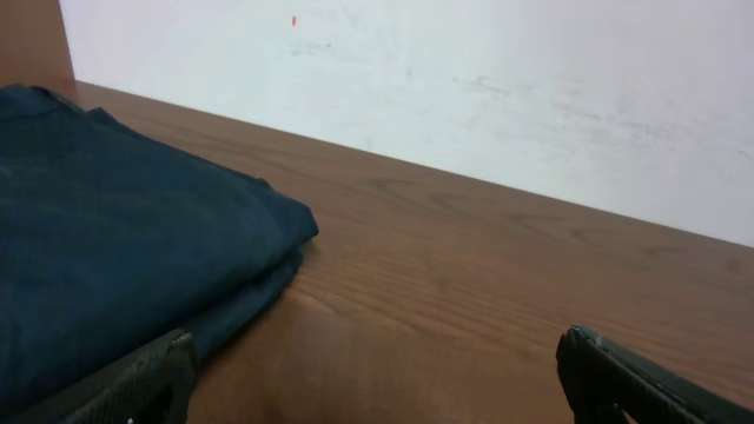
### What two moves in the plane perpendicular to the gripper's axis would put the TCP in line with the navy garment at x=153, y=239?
Move the gripper 4.8 in left and 1.3 in down.

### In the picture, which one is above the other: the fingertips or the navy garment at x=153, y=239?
The navy garment at x=153, y=239 appears above the fingertips in the picture.

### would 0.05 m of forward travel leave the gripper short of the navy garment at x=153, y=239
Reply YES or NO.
YES

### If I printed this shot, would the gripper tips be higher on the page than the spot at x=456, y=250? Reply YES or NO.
NO.

